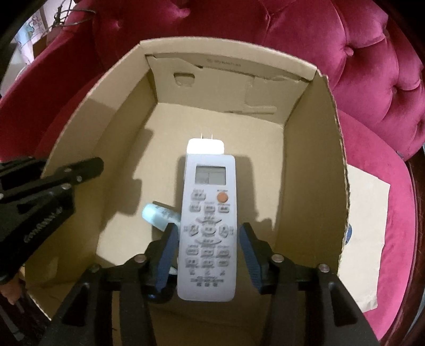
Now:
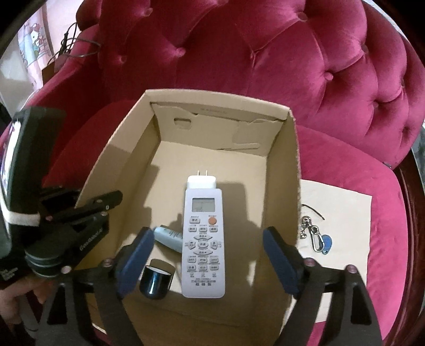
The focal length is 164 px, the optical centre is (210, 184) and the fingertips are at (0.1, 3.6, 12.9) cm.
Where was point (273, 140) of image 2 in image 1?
[293, 105]
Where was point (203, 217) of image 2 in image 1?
[210, 192]
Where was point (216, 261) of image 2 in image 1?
[225, 254]
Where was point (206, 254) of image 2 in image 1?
[213, 243]
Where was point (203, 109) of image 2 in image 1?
[210, 61]
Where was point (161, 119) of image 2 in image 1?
[158, 75]
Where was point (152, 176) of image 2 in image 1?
[144, 141]
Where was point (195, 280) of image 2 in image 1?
[196, 279]
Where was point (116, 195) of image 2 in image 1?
[94, 163]
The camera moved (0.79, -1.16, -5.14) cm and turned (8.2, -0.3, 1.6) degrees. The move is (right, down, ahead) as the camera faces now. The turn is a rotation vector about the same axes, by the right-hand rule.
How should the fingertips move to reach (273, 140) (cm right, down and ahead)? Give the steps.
Same point in image 1: (293, 105)
Lens distortion: too large to triangulate
Depth by eye ≈ 24.5 cm
Right of the camera ≈ 10.3 cm
Down from the camera ≈ -7.0 cm
Offset = (right, down, depth) - fingertips = (10.3, -7.0, 24.5) - (0.1, 3.6, 12.9) = (10.2, -10.6, 11.6) cm
Would the fingertips close on that exact spot? no
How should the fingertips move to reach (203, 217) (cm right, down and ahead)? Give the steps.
Same point in image 1: (210, 192)
Lens distortion: small
Without the rotation = (210, 192) rotated by (-8.2, 0.3, -1.6) degrees = (211, 216)
Disparity in x = 211 - 203 = 8 px, too small to triangulate
Depth by eye ≈ 19.2 cm
Right of the camera = (x - centre x) * depth / focal length = (203 - 210) * 19.2 / 164 = -0.8 cm
Down from the camera = (y - centre y) * depth / focal length = (217 - 184) * 19.2 / 164 = 3.9 cm
Offset = (right, down, depth) - fingertips = (-0.8, 3.9, 19.2) - (0.1, 3.6, 12.9) = (-0.9, 0.3, 6.3) cm
Would the fingertips close on that exact spot? no
